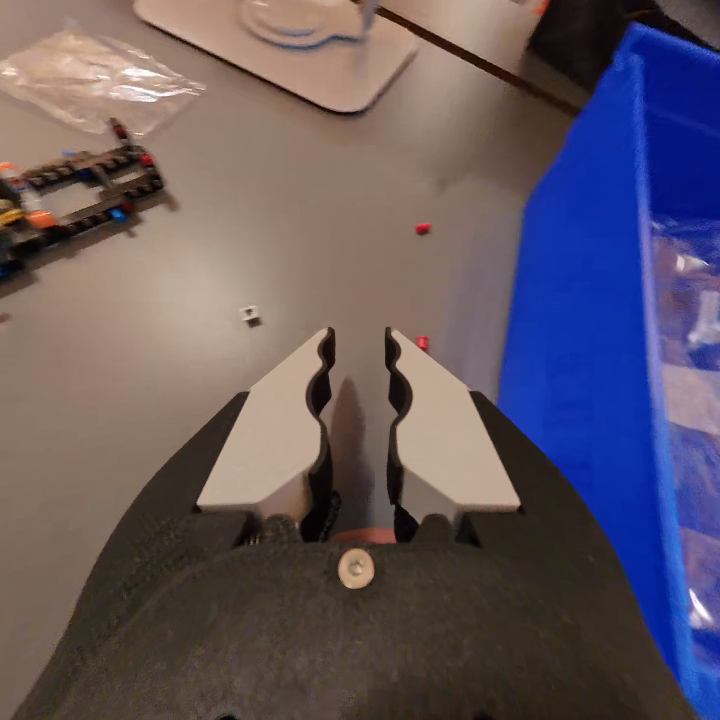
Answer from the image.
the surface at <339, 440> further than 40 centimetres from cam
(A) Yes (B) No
(B)
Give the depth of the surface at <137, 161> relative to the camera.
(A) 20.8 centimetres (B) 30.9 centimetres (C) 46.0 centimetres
(A)
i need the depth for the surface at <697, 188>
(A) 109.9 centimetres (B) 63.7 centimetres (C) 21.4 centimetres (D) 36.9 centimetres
(C)
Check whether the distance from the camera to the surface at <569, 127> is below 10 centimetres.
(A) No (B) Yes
(A)
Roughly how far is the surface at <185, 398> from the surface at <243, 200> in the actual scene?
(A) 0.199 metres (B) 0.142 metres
(B)
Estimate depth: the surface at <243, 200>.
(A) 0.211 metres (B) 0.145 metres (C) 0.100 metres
(A)
